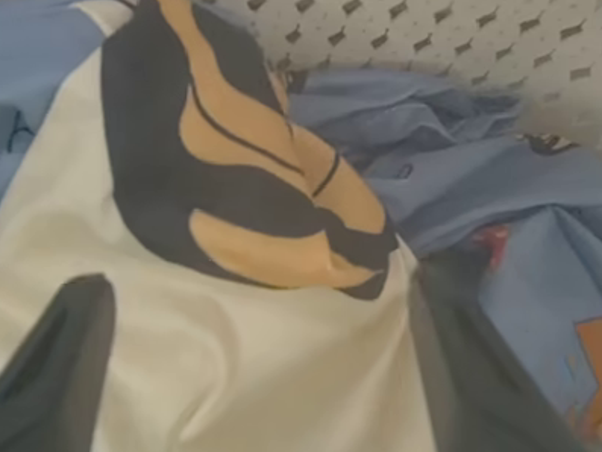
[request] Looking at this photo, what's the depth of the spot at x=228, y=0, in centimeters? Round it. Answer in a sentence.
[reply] Measured from the camera, the spot at x=228, y=0 is 18 centimeters away.
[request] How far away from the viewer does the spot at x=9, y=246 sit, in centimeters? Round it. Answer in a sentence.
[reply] The spot at x=9, y=246 appears at a camera distance of 14 centimeters.
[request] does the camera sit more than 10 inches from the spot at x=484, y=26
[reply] No
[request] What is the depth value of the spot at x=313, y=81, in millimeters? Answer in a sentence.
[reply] Seen from the camera, the spot at x=313, y=81 lies at a depth of 200 millimeters.
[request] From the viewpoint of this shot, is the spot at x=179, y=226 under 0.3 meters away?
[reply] Yes
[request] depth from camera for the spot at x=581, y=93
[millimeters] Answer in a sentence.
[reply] The estimated depth of the spot at x=581, y=93 from the camera is 206 millimeters.
